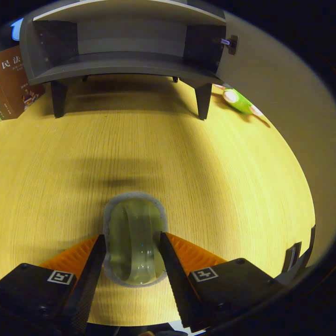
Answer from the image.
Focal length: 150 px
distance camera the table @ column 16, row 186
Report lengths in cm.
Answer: 14.5cm
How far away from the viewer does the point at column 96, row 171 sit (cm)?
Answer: 19.6cm
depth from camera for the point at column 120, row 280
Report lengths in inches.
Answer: 4.1in
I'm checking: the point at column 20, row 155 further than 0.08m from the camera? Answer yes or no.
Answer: yes
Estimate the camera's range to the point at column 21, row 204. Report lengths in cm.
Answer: 13.4cm
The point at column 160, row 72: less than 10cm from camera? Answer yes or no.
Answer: no
